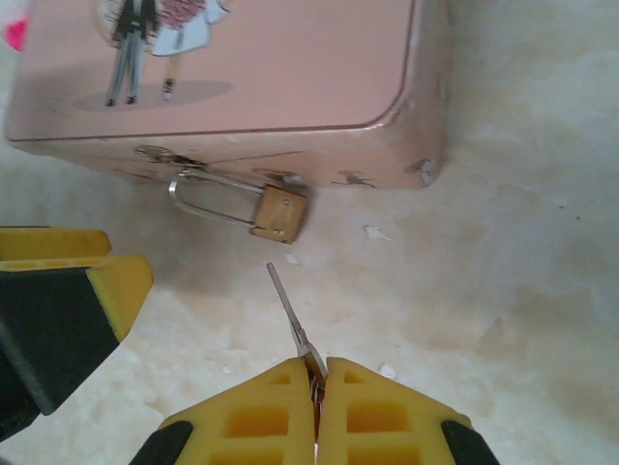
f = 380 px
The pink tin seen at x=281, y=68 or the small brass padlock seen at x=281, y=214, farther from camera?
The small brass padlock.

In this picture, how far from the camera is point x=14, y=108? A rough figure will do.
22 cm.

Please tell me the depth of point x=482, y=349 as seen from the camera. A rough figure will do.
18 cm.

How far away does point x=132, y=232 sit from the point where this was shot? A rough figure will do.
29 cm.

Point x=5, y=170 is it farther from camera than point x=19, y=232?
Yes.

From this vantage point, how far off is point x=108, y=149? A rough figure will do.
20 cm.

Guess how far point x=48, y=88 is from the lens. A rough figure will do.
21 cm.

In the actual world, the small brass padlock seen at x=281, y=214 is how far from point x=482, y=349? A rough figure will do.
12 cm.

